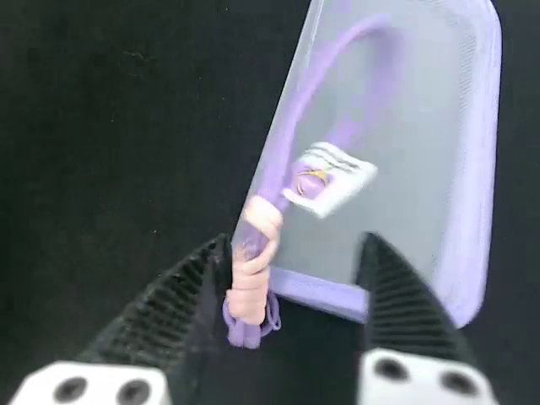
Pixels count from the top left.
Given the point at column 41, row 246 and the point at column 171, row 34, return the one farther from the camera.

the point at column 171, row 34

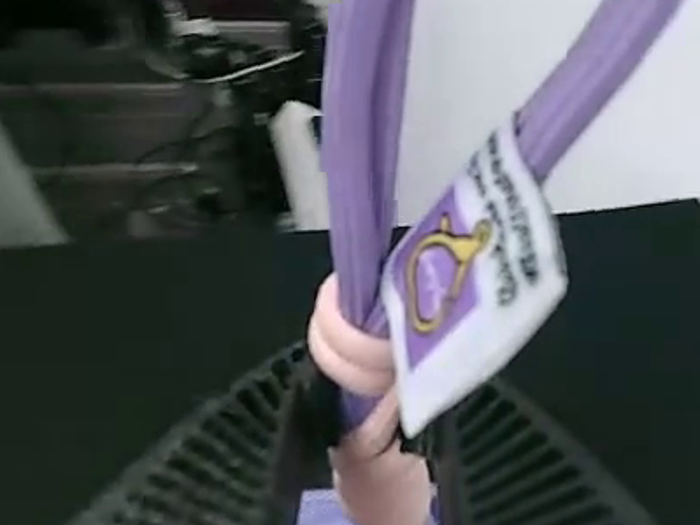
Given the point at column 176, row 267 and the point at column 332, row 155, return the one farther from the camera.

the point at column 176, row 267

